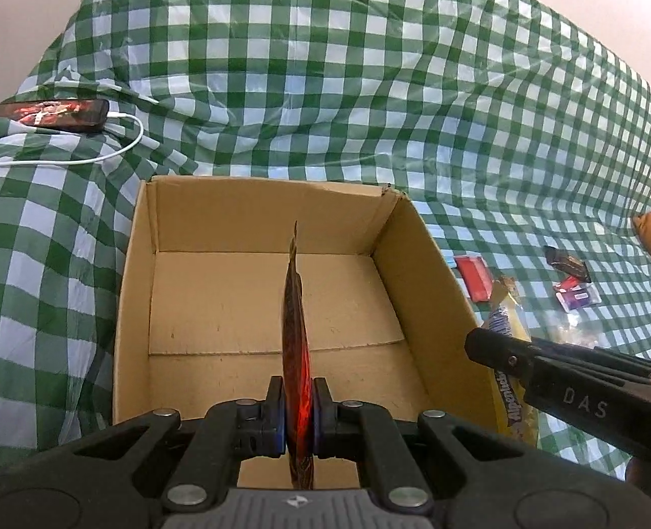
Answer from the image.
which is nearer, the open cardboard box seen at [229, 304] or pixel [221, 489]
pixel [221, 489]
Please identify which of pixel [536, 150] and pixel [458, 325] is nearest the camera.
pixel [458, 325]
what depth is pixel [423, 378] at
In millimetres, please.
369 millimeters
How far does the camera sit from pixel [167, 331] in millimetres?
335 millimeters
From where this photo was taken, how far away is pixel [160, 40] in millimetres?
449 millimeters
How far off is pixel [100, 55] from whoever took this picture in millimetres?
421 millimeters
